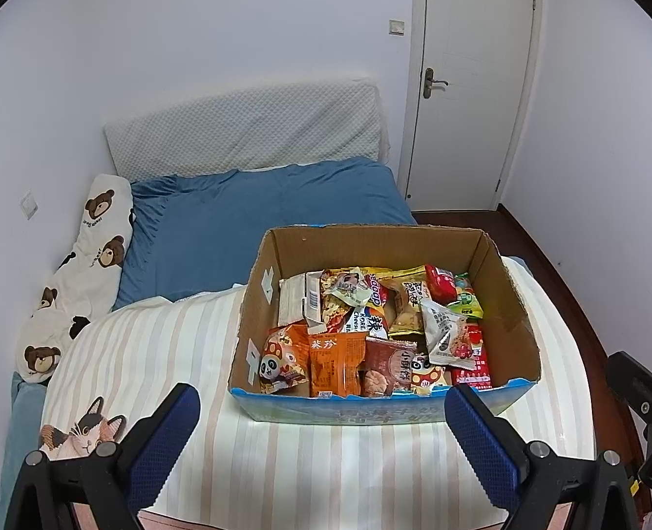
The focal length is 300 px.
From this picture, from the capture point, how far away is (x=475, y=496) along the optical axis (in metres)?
0.20

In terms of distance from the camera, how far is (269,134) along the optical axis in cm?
115.0

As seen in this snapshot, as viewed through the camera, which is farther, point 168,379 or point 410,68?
point 410,68

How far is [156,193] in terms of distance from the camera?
1130 mm

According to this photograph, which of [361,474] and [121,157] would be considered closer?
[361,474]

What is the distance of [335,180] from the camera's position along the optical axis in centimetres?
108.2

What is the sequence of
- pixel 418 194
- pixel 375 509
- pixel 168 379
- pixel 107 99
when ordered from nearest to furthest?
pixel 375 509, pixel 168 379, pixel 107 99, pixel 418 194

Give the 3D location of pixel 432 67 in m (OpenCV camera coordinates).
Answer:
(0.449, -0.855, 1.020)

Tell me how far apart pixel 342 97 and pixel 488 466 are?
4.096 ft

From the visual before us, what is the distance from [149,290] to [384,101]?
1143 mm

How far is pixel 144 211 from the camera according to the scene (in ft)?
3.41

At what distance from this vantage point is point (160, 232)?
94.5 centimetres

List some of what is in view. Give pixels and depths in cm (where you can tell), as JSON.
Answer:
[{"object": "blue sheet", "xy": [240, 214], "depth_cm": 99.0}, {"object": "cardboard box", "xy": [509, 303]}, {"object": "striped blanket", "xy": [299, 464], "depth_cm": 24.3}, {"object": "orange packet", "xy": [336, 364]}, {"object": "bear-print pillow", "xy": [89, 268], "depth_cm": 76.5}]

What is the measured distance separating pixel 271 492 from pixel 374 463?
105 millimetres

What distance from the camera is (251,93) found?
1.04 metres

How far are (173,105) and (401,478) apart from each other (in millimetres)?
1393

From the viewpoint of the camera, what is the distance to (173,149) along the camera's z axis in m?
1.14

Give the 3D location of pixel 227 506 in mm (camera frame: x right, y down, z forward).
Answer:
(-96, 228, 206)
